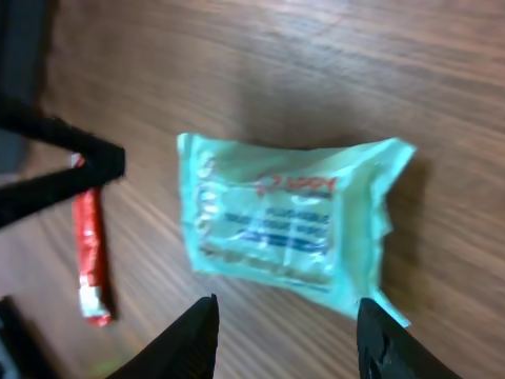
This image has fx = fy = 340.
**If you listed the objects in the order a Hebrew reader scans a line, which comes first, the teal packet at x=286, y=225 or the red wrapper?**
the teal packet

**If I tell the robot to shift its gripper leftward in the camera frame, will that help it reach the red wrapper?**
yes

**Would `dist(the red wrapper) > dist(the teal packet at x=286, y=225)` evaluate to true, with dist measured from the camera?**
yes

